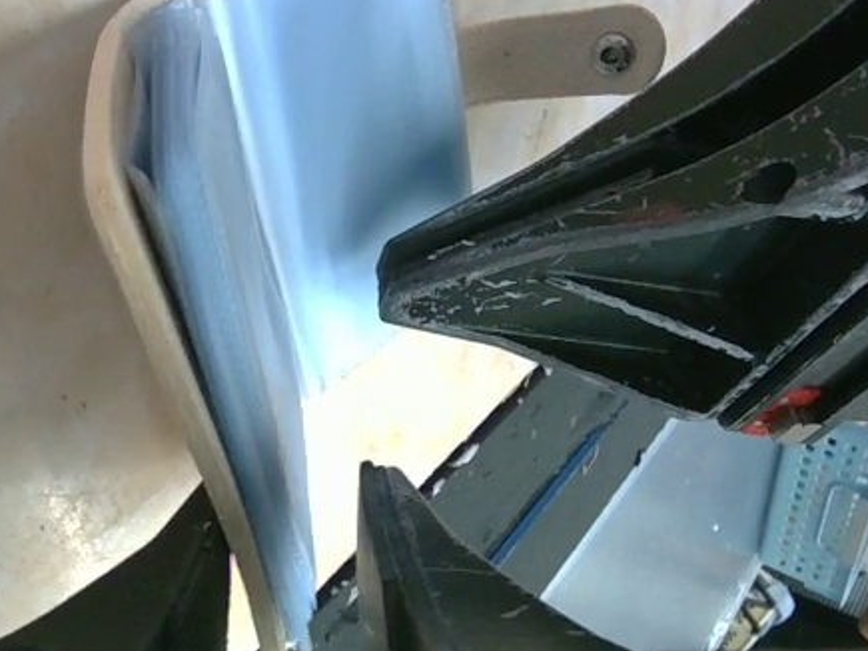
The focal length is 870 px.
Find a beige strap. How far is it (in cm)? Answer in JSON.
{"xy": [583, 50], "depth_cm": 20.2}
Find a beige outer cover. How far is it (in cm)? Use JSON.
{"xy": [525, 54], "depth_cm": 21.2}
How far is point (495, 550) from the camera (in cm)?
33.9
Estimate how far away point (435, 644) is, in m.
0.080
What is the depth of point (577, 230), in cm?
16.6
